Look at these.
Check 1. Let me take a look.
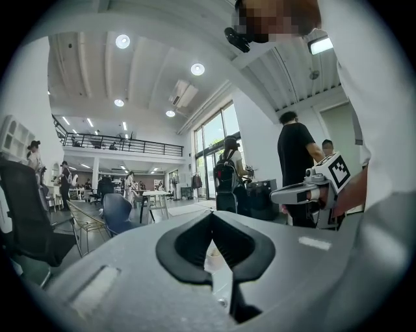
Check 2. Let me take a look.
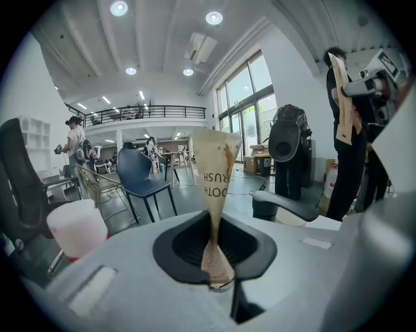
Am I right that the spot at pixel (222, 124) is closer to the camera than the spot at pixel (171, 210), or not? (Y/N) N.
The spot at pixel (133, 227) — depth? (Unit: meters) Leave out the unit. 0.78
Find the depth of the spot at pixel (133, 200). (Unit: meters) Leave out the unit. 1.39
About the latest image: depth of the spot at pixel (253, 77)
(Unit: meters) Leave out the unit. 2.88
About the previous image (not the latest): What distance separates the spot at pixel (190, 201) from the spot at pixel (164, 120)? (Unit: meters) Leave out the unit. 5.75
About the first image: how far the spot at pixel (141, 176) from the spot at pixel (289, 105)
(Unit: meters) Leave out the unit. 9.38
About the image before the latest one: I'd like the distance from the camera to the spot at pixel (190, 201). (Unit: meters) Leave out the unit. 4.86
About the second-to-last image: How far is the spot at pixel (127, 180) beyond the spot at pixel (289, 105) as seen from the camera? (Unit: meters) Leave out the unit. 1.42
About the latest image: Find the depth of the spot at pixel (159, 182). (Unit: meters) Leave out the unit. 1.04
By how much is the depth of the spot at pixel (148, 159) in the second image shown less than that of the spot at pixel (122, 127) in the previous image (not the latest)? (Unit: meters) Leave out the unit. 4.61
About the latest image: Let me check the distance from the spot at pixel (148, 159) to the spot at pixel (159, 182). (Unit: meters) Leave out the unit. 0.35
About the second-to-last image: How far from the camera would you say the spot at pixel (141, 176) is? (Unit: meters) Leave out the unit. 6.89
